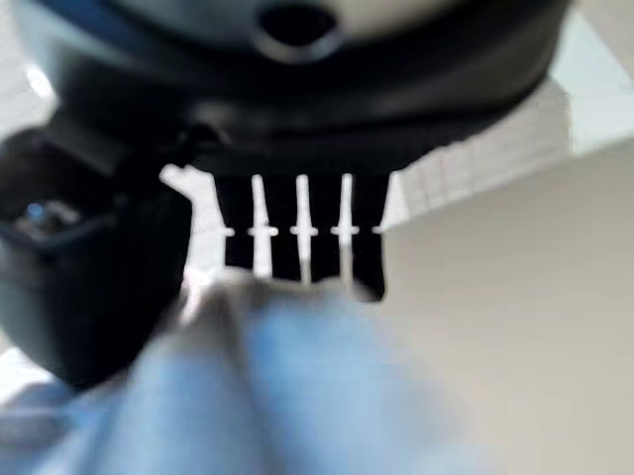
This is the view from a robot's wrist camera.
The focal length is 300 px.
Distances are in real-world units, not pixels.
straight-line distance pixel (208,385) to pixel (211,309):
2.2 centimetres.
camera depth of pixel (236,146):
6.1 centimetres.
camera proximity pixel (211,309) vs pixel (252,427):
Pixel (252,427).
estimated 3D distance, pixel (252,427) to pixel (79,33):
6.8 centimetres.
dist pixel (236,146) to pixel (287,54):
2.1 centimetres.
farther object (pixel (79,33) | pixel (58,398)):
Pixel (58,398).
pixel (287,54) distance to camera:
4.7 centimetres.
